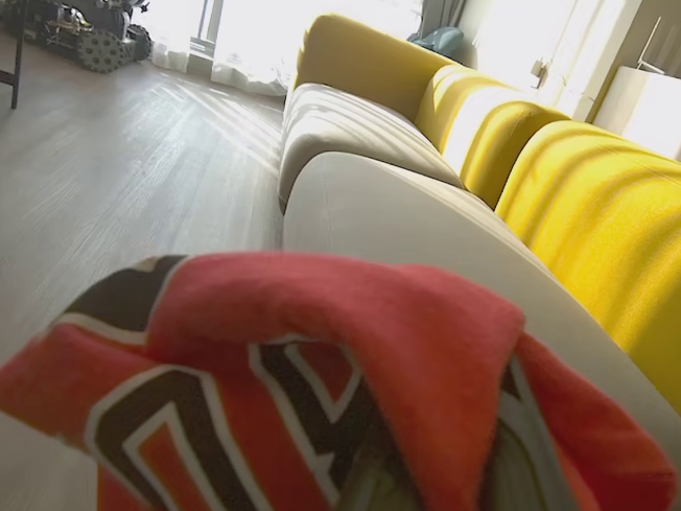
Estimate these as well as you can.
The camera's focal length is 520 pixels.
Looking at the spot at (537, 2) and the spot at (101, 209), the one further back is the spot at (537, 2).
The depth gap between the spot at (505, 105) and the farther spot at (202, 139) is 0.74 meters.
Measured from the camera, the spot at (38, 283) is 1.22 meters away.
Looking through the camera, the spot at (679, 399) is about 0.72 meters away.
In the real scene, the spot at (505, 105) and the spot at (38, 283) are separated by 1.37 meters, point to point.
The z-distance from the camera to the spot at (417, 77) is 2.59 meters.
